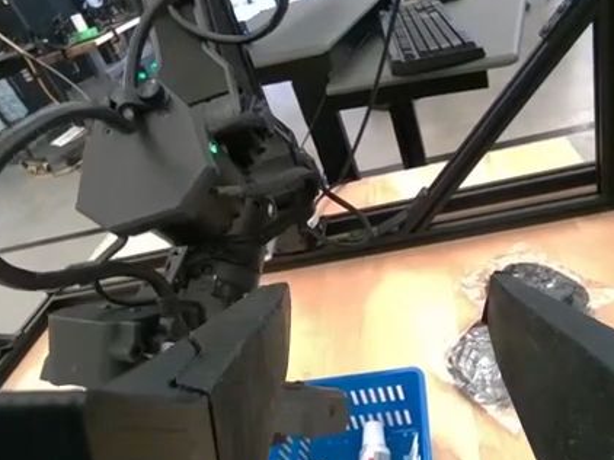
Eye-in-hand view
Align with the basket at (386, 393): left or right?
right
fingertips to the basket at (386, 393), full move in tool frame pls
21 millimetres to the right, 191 millimetres down and 185 millimetres forward
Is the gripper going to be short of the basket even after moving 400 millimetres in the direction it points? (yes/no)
no
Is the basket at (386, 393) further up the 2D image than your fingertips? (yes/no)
no
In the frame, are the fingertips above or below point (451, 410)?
above
